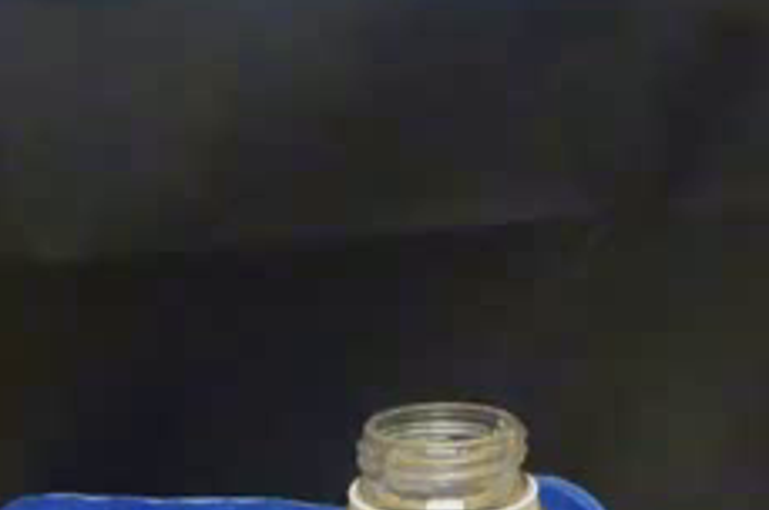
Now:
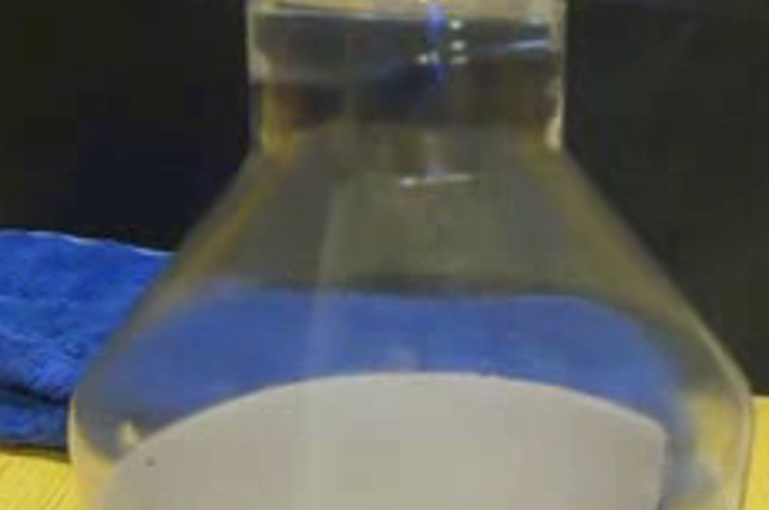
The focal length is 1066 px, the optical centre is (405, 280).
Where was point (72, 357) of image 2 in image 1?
out of view
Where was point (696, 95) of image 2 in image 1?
[612, 289]
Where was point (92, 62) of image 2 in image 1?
[77, 332]
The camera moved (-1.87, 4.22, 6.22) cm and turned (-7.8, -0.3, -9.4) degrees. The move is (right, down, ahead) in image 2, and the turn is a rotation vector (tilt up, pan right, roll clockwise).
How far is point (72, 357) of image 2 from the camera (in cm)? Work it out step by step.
Same point in image 1: out of view, so can't triangulate
Depth ≈ 34.3 cm
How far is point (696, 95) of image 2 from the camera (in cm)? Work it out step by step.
Same point in image 1: (612, 289)
Lens distortion: too large to triangulate
Depth ≈ 43.4 cm
